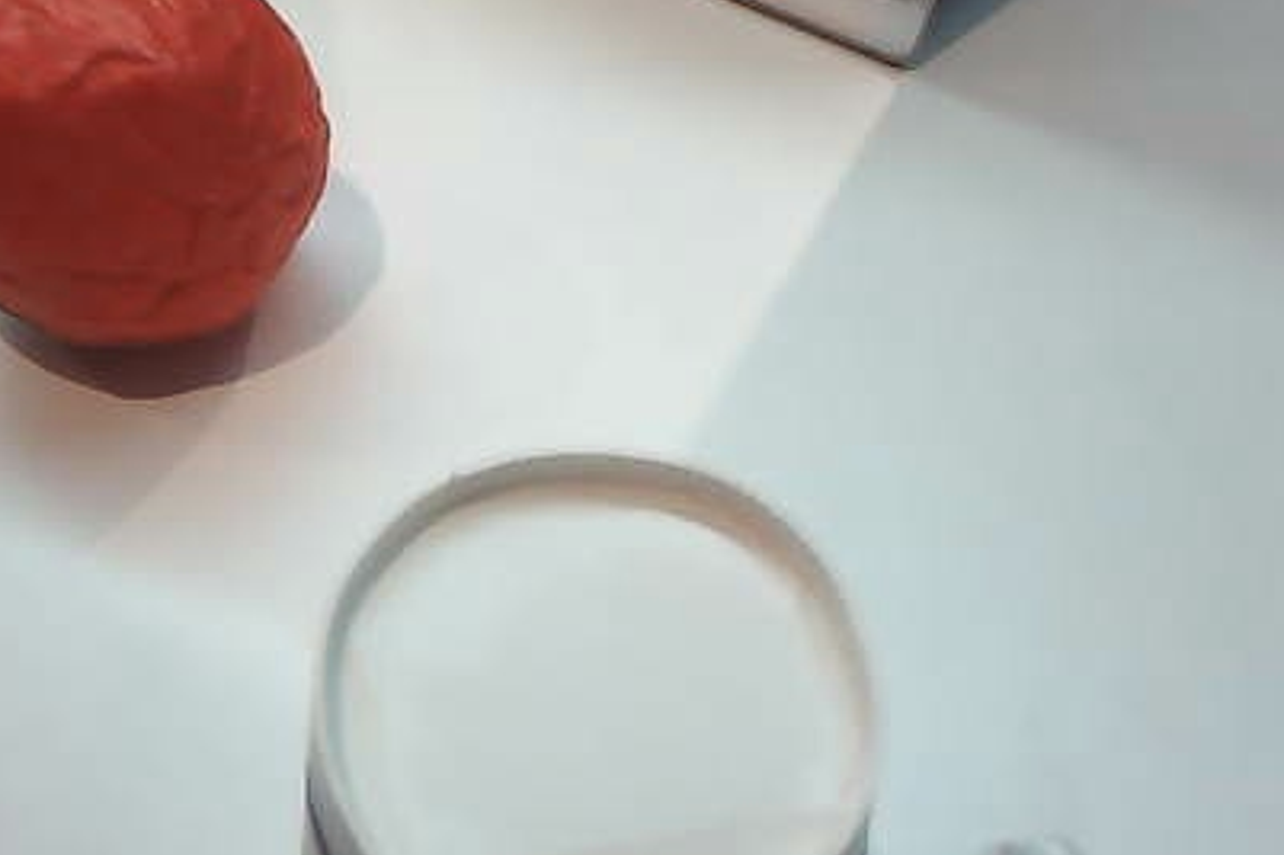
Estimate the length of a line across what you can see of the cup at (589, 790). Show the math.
Real span ≈ 4.9 cm
Endpoints: (308, 772), (864, 808)
Span in the image = √((864 - 308)² + (808 - 772)²) = 557 px
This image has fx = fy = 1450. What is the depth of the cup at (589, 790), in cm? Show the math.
Distance from the camera = focal length · real span / span in the image = 1450 · 4.9 / 557 = 12.8 cm
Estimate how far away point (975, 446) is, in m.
0.263
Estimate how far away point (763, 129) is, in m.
0.324
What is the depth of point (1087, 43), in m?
0.349
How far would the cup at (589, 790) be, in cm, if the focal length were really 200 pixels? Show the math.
Distance from the camera = focal length · real span / span in the image = 200 · 4.9 / 557 = 1.8 cm
